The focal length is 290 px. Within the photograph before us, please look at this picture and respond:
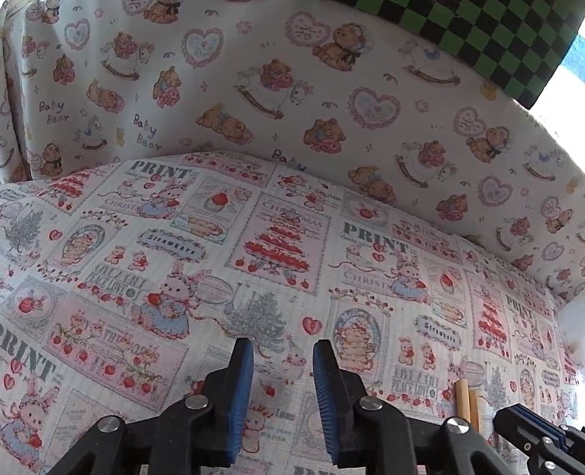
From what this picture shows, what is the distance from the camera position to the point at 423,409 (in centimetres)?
12.9

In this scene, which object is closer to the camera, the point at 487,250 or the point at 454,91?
the point at 454,91

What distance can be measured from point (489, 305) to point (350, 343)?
0.462 ft

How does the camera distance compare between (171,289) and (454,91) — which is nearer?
(171,289)

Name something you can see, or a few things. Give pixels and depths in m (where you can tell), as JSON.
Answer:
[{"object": "green checkered board", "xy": [448, 7]}, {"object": "teddy-bear cloth", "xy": [282, 97], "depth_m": 0.195}]

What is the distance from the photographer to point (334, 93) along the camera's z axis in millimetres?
187

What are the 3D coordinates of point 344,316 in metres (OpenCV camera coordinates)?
(0.029, 0.044, 0.157)

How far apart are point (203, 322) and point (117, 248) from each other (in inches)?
2.80

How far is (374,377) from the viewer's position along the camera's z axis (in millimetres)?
136

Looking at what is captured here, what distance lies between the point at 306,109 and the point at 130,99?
150 mm

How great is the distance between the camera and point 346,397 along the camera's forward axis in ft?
0.255

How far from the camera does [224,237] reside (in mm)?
174

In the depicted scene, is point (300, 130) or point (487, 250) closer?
point (300, 130)

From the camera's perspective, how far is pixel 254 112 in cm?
20.7

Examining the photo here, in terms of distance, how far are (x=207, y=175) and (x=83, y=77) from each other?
0.543 feet

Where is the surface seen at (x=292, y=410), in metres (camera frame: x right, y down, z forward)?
(0.001, 0.078, 0.116)

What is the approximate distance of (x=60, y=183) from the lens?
0.174 m

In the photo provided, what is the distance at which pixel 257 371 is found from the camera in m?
0.125
